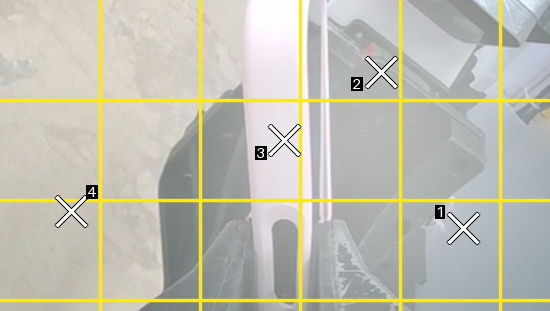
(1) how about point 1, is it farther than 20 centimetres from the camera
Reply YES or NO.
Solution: YES
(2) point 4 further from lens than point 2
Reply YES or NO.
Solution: YES
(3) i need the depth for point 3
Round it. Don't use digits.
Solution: Eleven centimetres
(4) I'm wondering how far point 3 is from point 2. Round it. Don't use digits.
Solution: Ten centimetres
